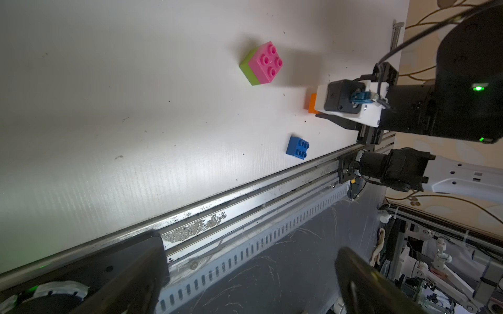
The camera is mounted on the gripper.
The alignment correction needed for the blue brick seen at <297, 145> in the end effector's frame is 8.3 cm right and 3.3 cm down.
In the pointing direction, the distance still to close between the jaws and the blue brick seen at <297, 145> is 21.6 cm.
